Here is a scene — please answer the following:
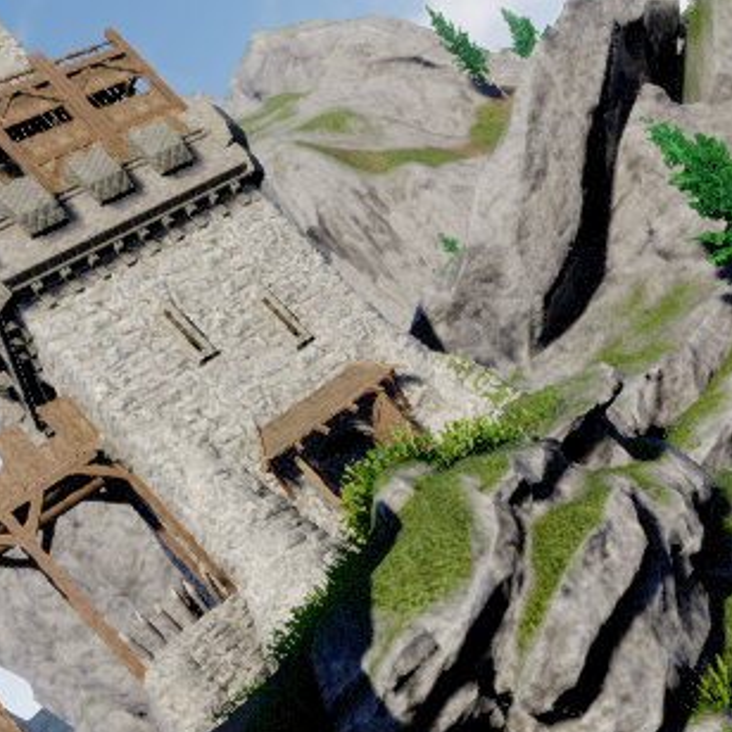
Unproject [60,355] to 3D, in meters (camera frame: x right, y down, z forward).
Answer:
(-9.63, -0.16, 25.53)

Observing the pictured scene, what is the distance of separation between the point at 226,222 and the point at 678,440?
18.6 meters

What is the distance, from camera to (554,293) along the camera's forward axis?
114ft

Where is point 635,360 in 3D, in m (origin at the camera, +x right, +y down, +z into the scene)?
(11.14, -0.16, 30.74)

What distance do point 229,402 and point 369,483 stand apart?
12.2 meters

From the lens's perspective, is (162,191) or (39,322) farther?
(162,191)

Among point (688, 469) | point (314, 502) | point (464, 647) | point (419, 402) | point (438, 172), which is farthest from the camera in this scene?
point (438, 172)

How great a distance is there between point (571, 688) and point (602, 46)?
32.9 m

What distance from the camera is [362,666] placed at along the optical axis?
9543 mm

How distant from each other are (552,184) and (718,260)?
9.36 metres

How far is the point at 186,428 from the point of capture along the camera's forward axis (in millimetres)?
24935

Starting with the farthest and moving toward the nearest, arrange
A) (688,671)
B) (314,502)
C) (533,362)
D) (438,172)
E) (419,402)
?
(438,172), (533,362), (419,402), (314,502), (688,671)

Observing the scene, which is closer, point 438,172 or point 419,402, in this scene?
point 419,402

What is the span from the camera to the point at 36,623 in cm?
7598

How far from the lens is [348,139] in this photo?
66.2 meters

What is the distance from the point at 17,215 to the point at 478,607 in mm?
22595

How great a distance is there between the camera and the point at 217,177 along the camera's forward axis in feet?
97.4

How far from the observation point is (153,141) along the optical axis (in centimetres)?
2917

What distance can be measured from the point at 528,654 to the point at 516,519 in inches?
94.6

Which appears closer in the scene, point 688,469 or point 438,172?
point 688,469

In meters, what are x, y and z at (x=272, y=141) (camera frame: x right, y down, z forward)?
(-7.51, -18.24, 68.00)

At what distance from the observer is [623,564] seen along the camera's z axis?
966cm

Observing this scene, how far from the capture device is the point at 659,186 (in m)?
34.8
